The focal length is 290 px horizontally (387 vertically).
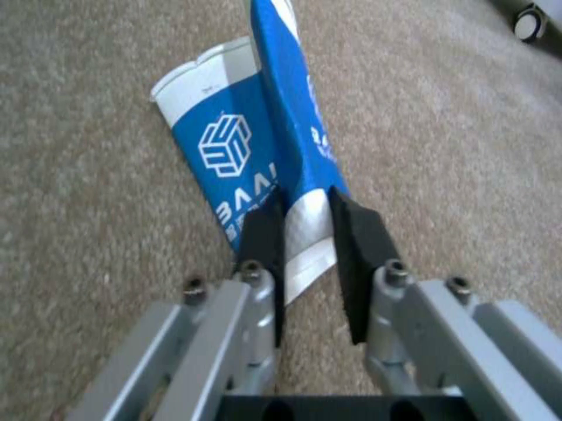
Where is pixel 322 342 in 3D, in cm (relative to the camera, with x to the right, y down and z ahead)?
(1.9, 4.8, 13.6)

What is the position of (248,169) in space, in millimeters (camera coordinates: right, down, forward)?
(-16, -15, 138)

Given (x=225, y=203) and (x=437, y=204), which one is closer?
(x=225, y=203)

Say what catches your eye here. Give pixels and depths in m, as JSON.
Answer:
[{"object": "carton", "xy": [235, 134], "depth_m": 0.141}]

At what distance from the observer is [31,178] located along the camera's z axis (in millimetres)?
120

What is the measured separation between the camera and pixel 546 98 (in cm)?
50.7

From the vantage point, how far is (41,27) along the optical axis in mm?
156

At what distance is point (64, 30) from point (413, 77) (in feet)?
1.056

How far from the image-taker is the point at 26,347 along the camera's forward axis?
0.096 metres

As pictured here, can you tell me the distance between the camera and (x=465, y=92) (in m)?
0.369

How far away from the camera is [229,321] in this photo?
0.065 m

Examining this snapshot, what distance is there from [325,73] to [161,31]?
0.440 ft

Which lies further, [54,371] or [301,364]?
[301,364]

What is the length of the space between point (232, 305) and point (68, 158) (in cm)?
11.1

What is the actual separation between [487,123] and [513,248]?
16.1 centimetres

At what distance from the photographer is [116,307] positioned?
11.1 centimetres

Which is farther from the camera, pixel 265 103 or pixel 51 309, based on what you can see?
pixel 265 103

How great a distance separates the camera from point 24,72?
5.53 inches
